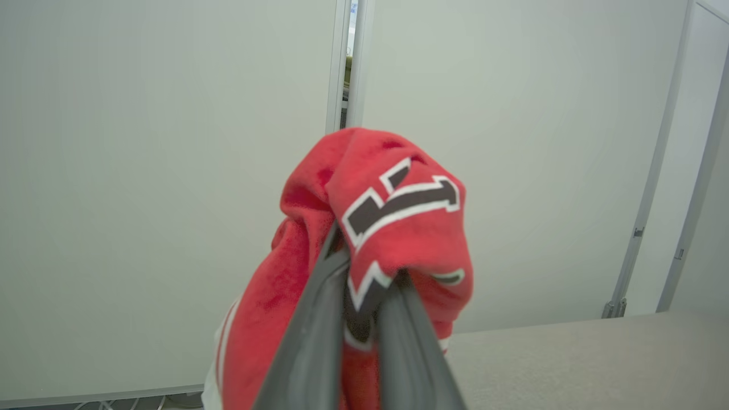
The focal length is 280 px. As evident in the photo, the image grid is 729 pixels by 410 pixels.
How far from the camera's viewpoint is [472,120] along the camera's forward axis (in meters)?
0.689

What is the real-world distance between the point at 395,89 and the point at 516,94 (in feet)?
1.092

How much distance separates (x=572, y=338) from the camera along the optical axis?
20.69 inches

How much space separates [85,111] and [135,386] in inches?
23.33

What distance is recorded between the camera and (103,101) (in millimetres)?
479

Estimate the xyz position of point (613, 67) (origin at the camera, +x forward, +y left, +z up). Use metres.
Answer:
(0.772, -0.738, 0.401)

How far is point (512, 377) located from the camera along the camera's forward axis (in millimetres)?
393

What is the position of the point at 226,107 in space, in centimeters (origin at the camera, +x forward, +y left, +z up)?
(54.0, 26.4, 19.0)

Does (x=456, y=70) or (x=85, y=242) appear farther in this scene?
(x=456, y=70)

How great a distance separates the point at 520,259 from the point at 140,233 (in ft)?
3.200

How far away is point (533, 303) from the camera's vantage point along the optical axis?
2.966ft

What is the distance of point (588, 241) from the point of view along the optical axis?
909 millimetres

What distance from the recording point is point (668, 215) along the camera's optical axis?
0.836 meters

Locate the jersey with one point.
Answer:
(398, 216)

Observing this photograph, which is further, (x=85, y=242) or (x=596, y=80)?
(x=596, y=80)

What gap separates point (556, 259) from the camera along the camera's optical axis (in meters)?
0.884

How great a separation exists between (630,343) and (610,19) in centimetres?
84.1

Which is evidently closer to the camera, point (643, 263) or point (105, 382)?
point (105, 382)
